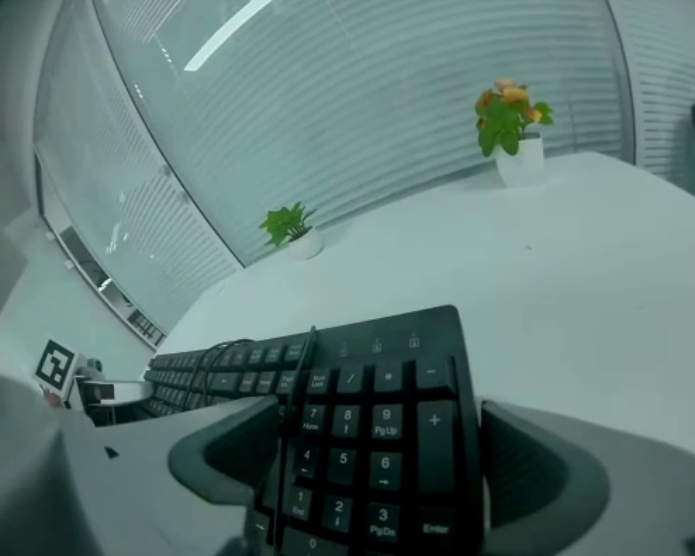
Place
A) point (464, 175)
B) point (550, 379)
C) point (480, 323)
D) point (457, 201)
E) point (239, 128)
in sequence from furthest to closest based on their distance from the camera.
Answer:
point (239, 128) → point (464, 175) → point (457, 201) → point (480, 323) → point (550, 379)

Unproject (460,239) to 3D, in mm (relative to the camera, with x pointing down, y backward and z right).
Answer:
(-39, -189, 109)

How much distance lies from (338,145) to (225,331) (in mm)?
403

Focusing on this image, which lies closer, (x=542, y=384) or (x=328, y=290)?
(x=542, y=384)

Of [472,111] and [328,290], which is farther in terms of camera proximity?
[472,111]

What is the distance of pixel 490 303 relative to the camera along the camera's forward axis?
0.118 meters

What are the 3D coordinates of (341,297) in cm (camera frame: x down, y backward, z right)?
(2.0, -21.3, -0.7)

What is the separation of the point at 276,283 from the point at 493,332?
0.317m

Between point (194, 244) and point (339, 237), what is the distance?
21.86 inches

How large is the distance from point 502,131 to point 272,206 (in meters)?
0.504

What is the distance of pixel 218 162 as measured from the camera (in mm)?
485

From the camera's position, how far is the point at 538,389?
65mm

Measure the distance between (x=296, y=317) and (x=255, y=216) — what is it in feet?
1.435

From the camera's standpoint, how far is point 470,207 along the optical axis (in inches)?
9.17

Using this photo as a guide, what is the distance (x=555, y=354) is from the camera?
0.071 metres

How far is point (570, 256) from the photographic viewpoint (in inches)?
4.17

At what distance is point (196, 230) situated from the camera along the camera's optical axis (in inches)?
23.66

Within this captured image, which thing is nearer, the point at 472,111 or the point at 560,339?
the point at 560,339

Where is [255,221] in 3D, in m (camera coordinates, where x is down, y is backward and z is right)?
(-0.156, -0.567, -0.252)

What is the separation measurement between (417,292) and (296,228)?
0.267 m

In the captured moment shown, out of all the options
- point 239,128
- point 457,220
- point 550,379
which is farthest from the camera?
point 239,128

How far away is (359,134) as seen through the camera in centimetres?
38.9

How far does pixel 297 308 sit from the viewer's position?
0.239 meters
